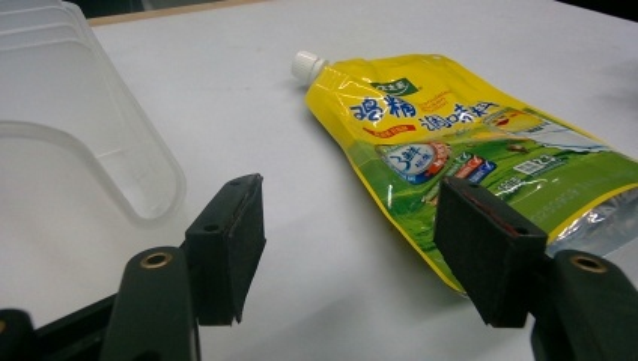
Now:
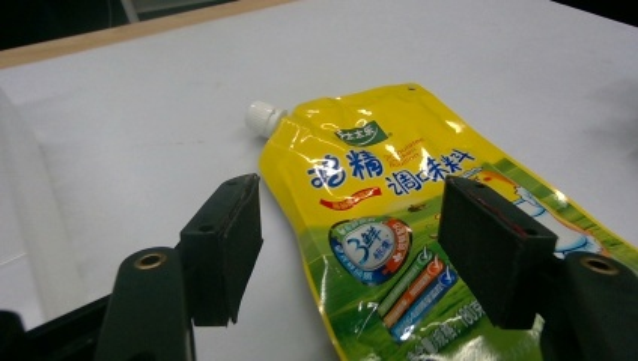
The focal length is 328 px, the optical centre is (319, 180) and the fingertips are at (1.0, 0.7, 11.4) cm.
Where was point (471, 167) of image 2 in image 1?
[497, 110]
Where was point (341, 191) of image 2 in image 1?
[381, 124]
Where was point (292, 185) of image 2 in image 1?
[338, 114]
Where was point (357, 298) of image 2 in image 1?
[405, 190]
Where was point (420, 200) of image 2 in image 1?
[452, 132]
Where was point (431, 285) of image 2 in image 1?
[473, 172]
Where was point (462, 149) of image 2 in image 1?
[487, 100]
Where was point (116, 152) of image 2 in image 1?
[172, 93]
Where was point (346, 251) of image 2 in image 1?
[391, 162]
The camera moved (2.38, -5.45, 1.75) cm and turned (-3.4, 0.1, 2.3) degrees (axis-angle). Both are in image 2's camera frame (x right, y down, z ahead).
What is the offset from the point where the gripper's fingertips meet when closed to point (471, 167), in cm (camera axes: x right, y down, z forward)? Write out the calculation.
Match in image 1: (497, 110)
Lens distortion: small
Corrected for the turn = (497, 110) rotated by (3.4, -0.1, -2.3) degrees = (496, 82)
Parallax in y = 82 − 167 = -85 px
Pixels from centre = 82 − 180 = -98 px
Depth = (focal length × move down − pixels from centre × move ahead) / parallax = (328 × (-5.45) − (-98) × 1.75) / (-85) = (-1787.6 − (-171.5)) / (-85) = -1616.1 / (-85) = 19.0 cm
Right of the camera = (x − centre x) × depth / focal length = (471 − 319) × 19.0 / 328 = 8.8 cm
Down from the camera = (y − centre y) × depth / focal length = (167 − 180) × 19.0 / 328 = -0.8 cm
Offset = (right, down, depth) − fingertips = (8.8, -0.8, 19.0) − (1.0, 0.7, 11.4) = (7.8, -1.5, 7.6) cm
Between the fingers? no
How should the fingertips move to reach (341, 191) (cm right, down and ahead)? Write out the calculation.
Match in image 1: (381, 124)
Lens distortion: small
Corrected for the turn = (381, 124) rotated by (3.4, -0.1, -2.3) degrees = (378, 101)
Parallax in y = 101 − 191 = -90 px
Pixels from centre = 101 − 180 = -79 px
Depth = (focal length × move down − pixels from centre × move ahead) / parallax = (328 × (-5.45) − (-79) × 1.75) / (-90) = (-1787.6 − (-138.25)) / (-90) = -1649.35 / (-90) = 18.3 cm
Right of the camera = (x − centre x) × depth / focal length = (341 − 319) × 18.3 / 328 = 1.2 cm
Down from the camera = (y − centre y) × depth / focal length = (191 − 180) × 18.3 / 328 = 0.6 cm
Offset = (right, down, depth) − fingertips = (1.2, 0.6, 18.3) − (1.0, 0.7, 11.4) = (0.2, -0.1, 6.9) cm
Between the fingers? no
